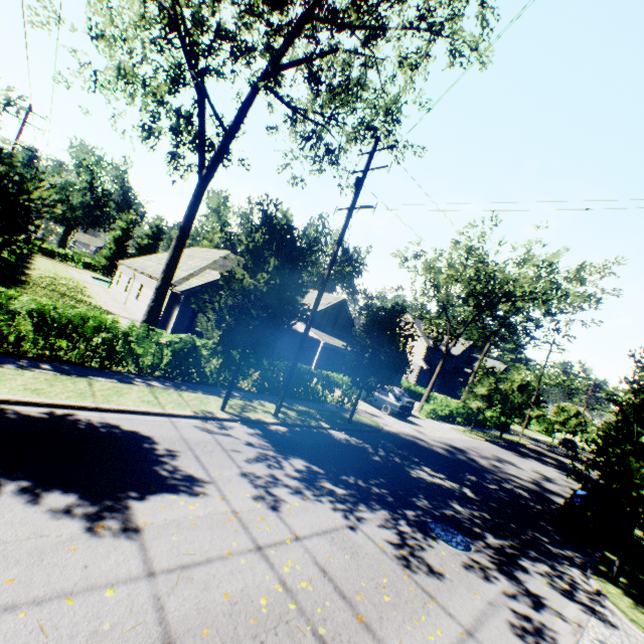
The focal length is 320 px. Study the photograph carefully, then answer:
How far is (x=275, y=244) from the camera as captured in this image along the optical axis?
1069 cm

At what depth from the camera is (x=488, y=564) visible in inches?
306

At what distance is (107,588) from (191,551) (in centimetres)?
121

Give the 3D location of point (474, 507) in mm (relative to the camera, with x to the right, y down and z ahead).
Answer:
(5271, 6419, 11133)

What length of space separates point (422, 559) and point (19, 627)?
6700mm

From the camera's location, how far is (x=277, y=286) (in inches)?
413

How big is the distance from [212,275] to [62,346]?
12.7m

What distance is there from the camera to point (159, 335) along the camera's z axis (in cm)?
1208

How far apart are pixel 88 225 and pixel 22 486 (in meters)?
80.7

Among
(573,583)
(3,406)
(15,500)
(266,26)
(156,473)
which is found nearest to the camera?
(15,500)

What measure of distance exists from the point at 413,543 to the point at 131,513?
599 cm

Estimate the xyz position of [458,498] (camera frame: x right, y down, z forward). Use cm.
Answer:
(484, 626, 1142)

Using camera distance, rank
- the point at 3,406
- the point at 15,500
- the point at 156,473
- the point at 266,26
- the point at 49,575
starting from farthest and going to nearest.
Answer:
the point at 266,26 > the point at 3,406 > the point at 156,473 > the point at 15,500 > the point at 49,575

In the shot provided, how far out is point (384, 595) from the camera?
5.52m

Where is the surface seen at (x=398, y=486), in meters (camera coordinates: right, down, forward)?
(2.52, 5.39, 10.55)

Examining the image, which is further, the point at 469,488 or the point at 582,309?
the point at 582,309

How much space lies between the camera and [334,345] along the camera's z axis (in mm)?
26250

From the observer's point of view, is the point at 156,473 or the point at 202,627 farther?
the point at 156,473

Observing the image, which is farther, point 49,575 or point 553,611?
point 553,611

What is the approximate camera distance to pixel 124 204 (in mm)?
74562

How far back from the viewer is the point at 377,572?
6.05 metres

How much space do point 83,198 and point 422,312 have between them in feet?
266

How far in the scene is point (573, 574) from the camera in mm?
8852
